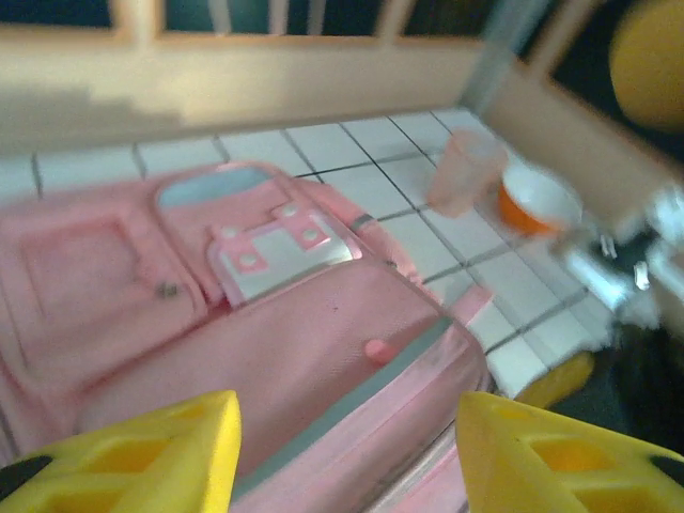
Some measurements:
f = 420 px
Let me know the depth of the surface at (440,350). It's roughly 26.7 centimeters from the lens.
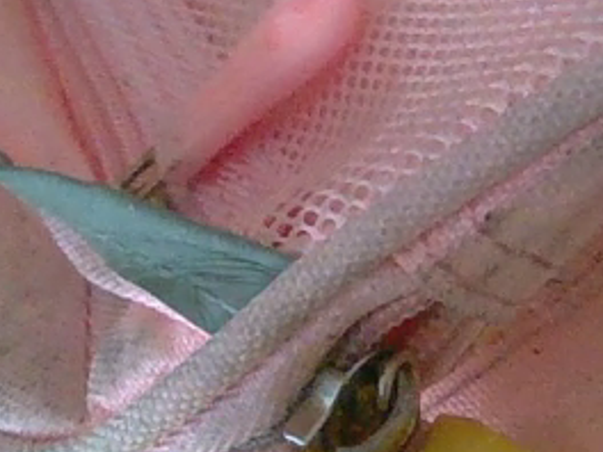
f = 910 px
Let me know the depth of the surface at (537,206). It's roughly 7.3 centimeters from the lens.
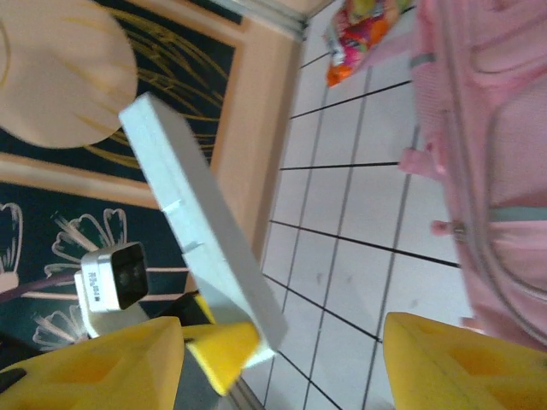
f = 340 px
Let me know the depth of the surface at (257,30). It's roughly 70.0 centimeters from the lens.
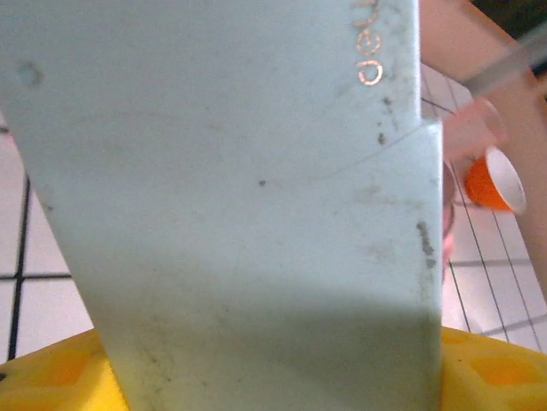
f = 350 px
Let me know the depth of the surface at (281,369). It's roughly 6.3 centimeters from the lens.
